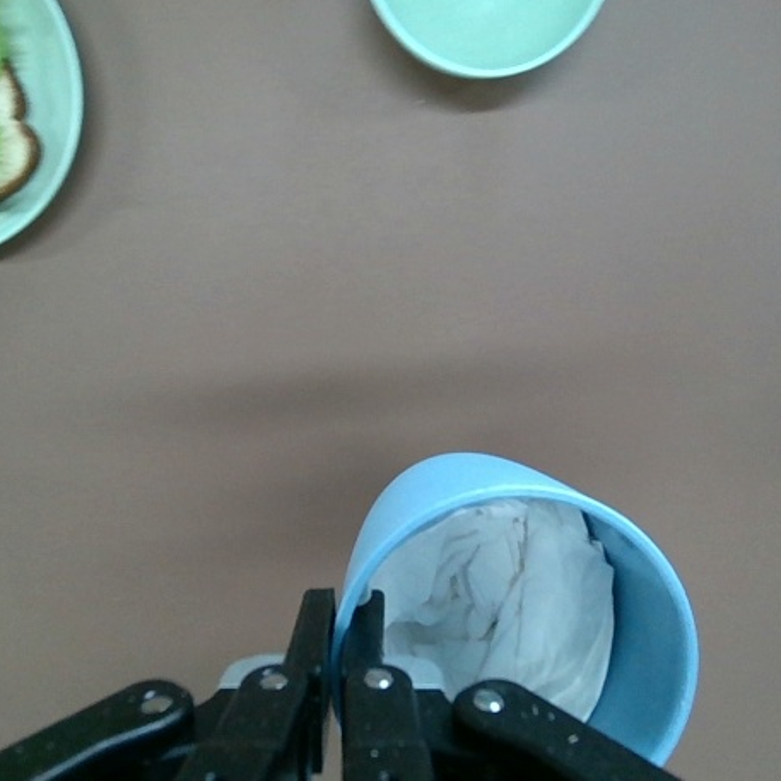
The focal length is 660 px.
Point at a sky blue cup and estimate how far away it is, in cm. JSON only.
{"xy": [648, 691], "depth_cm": 16.4}
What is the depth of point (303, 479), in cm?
44.8
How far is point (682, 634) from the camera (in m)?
0.15
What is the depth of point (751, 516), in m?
0.47
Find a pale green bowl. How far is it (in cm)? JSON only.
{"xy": [474, 19], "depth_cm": 38.7}
